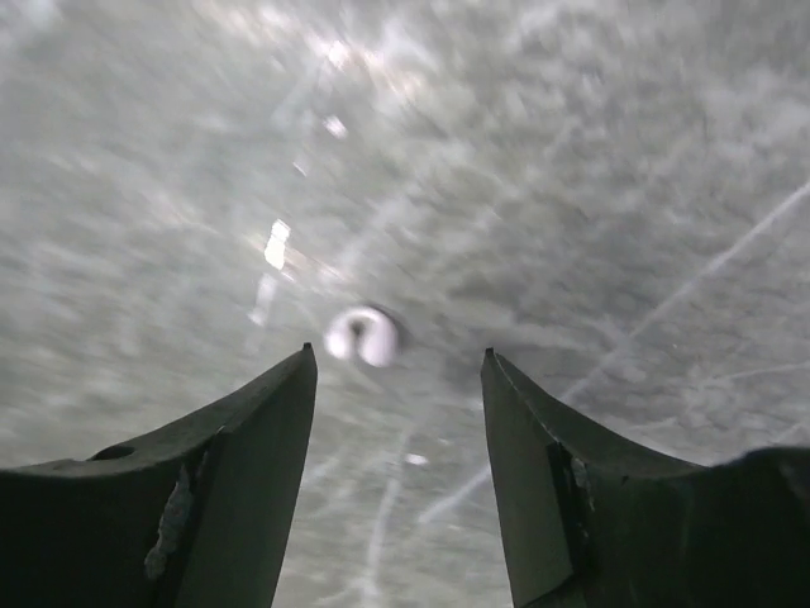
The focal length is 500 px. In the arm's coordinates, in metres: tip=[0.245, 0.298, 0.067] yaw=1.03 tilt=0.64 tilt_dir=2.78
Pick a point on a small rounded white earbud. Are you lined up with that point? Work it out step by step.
Small rounded white earbud: pixel (361, 329)
Spot straight below the gripper: (420, 313)
Offset right in the image ≈ -0.025 m
Offset up in the image ≈ -0.008 m
Image right, in the arm's axes = (cos(yaw), sin(yaw)) = (cos(1.03), sin(1.03)) = (0.515, 0.857)
Image up, in the arm's axes = (-sin(yaw), cos(yaw)) = (-0.857, 0.515)
Move = offset right · image right + offset up · image up = -0.025 · (0.515, 0.857) + (-0.008) · (-0.857, 0.515) = (-0.006, -0.026) m
Target = tip + move = (0.245, 0.298) + (-0.006, -0.026) = (0.239, 0.272) m
Length of the move = √((-0.006)² + (-0.026)²) = 0.027 m
Lined up (within 0.02 m)? 0.027 ≥ 0.02, so no
